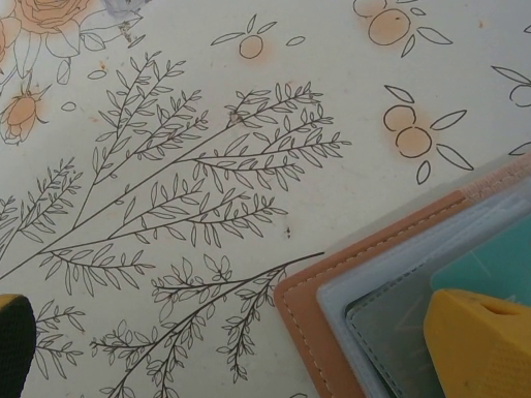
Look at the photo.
the teal credit card vertical alignment error from the gripper's centerline, hand camera:
up: 0.9 centimetres
the card holder at 325,362 horizontal side vs hand:
right
the teal credit card forward distance from tips along the gripper's pointing direction:
0.6 centimetres
the teal credit card side relative to gripper (left/right):
right
the card holder at 325,362 ahead of fingertips along the approach axis:
0.5 centimetres
